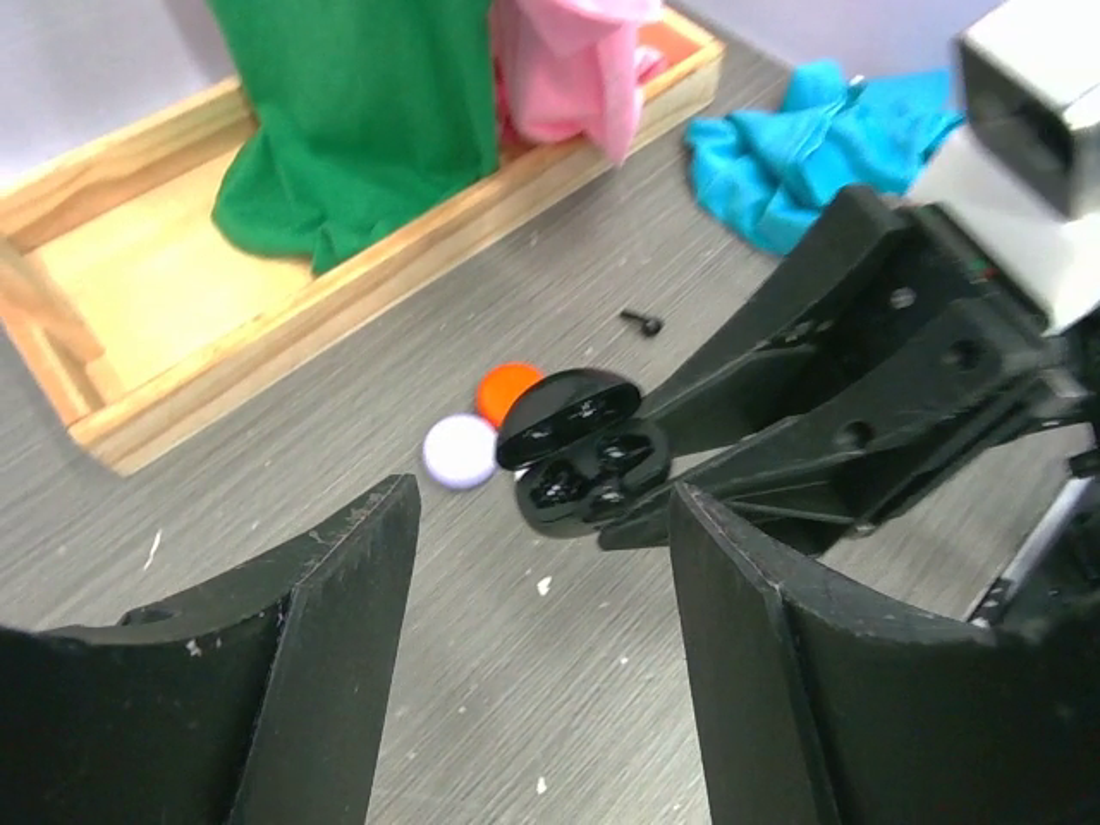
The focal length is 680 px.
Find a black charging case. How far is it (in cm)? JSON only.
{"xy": [590, 456], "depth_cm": 19.6}
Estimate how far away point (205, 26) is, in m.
0.573
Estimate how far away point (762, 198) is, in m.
0.516
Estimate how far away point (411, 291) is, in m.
0.499
